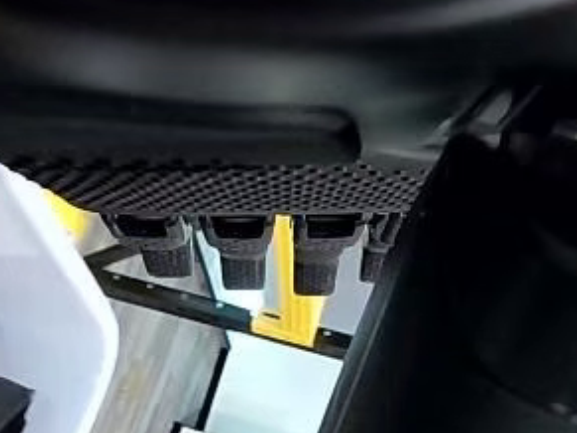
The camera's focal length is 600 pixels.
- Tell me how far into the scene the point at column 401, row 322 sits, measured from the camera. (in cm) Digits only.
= 6.1
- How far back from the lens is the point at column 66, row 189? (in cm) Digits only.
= 8.8
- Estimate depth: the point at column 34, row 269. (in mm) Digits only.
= 375
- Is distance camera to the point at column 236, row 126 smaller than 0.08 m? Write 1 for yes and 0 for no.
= 1
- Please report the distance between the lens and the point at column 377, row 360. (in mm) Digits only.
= 63
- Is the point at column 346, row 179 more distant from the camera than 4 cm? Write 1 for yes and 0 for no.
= 1
